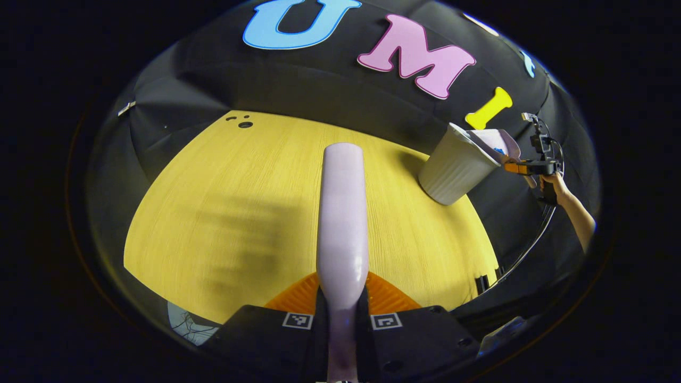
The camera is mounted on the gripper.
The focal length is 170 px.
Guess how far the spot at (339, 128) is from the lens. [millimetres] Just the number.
618
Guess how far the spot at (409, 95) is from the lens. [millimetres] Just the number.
462
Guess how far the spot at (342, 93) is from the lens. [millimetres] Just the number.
485
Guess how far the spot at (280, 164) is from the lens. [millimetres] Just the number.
399
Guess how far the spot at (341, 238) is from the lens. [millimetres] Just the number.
108
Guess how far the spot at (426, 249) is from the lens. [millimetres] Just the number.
351
